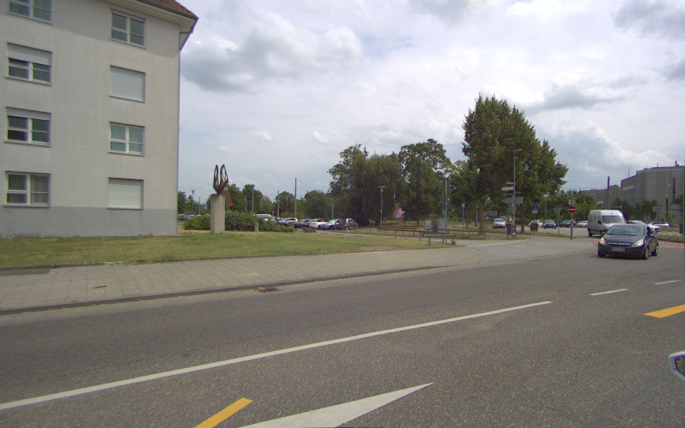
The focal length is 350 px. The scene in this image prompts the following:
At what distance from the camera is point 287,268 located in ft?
33.0

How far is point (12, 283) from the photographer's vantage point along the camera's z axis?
7.31 metres

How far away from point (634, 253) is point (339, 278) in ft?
49.3

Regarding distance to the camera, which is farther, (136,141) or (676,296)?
(136,141)

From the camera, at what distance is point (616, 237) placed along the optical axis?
15.6 metres

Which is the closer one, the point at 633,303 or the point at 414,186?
the point at 633,303

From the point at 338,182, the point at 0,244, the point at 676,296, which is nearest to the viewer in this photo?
the point at 676,296

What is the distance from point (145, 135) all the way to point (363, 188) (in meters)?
34.6

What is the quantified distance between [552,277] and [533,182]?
3104 centimetres

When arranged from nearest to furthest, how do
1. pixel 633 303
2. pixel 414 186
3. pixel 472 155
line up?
pixel 633 303 → pixel 472 155 → pixel 414 186

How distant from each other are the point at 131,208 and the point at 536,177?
3845 cm

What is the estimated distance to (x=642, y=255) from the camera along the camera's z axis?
14930 mm

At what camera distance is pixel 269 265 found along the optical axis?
412 inches

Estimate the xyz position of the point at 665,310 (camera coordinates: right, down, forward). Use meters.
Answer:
(5.39, 1.53, 5.91)

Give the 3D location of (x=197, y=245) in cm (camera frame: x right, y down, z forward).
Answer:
(-613, 113, 1455)

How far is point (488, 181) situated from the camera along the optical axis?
30.4 metres

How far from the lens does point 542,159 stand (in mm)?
37554

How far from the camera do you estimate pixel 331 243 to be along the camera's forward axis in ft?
53.1

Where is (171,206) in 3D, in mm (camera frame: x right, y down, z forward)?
(-9514, -529, 19235)

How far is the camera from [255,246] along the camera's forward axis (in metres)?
14.2

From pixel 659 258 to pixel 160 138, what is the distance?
23.6 m

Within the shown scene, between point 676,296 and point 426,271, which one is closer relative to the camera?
point 676,296

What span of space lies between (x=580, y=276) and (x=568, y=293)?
2.68m
